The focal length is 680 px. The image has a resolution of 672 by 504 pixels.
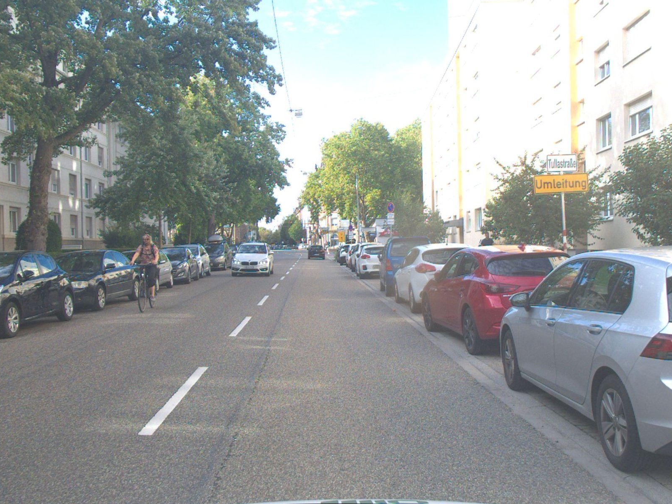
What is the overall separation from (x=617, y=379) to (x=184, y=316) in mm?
10939

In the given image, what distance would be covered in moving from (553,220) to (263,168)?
43.4 meters

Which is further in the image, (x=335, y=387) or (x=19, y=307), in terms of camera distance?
(x=19, y=307)

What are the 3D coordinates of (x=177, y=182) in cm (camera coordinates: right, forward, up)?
(-1010, 4338, 426)

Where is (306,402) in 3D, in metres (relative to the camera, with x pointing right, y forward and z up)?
(-0.29, 6.75, -1.42)

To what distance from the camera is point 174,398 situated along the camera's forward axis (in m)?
6.81

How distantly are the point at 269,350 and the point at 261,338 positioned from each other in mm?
1303

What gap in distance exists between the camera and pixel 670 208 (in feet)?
53.7

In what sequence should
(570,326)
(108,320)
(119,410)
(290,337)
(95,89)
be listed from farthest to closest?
(95,89)
(108,320)
(290,337)
(119,410)
(570,326)

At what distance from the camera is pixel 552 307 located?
6.31 meters

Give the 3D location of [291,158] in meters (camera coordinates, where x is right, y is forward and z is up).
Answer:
(-4.46, 68.38, 8.95)

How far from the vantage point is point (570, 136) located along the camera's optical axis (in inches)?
1275

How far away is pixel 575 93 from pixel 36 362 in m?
29.1

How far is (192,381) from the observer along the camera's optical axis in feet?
25.5

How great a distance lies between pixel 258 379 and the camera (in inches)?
307

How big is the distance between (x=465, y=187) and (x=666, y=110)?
1023 inches

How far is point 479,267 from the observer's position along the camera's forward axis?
9.21m

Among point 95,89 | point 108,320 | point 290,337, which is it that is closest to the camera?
point 290,337

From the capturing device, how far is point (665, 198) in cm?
1636

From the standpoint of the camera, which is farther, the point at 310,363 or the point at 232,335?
the point at 232,335

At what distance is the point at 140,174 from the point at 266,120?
2653 centimetres

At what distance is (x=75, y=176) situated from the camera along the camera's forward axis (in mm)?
52911

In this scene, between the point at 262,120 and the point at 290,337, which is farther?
the point at 262,120
